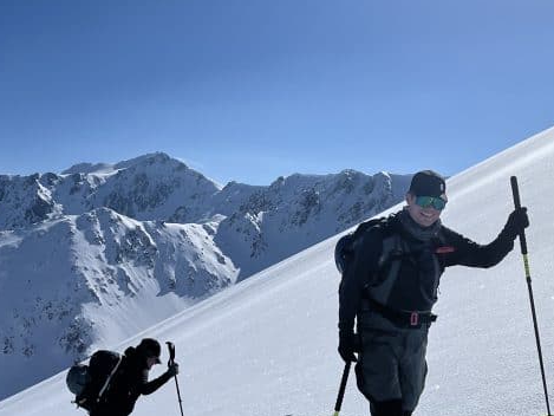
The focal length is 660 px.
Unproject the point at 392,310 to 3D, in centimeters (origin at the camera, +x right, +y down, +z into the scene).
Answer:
(90, 81, 511)

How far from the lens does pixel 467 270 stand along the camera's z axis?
12966 mm

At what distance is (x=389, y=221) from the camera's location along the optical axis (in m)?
5.29

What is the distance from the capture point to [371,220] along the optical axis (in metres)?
5.24

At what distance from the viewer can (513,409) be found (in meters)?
5.98

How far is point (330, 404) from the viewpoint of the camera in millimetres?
8099

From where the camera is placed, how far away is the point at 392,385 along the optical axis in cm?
504

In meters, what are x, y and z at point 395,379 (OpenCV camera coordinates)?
(0.91, 1.34, 5.06)

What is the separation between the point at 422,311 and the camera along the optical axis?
522cm

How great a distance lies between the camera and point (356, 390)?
8803mm

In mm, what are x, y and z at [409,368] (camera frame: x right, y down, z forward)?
(1043, 1280, 5184)

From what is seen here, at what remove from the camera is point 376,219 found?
527 cm
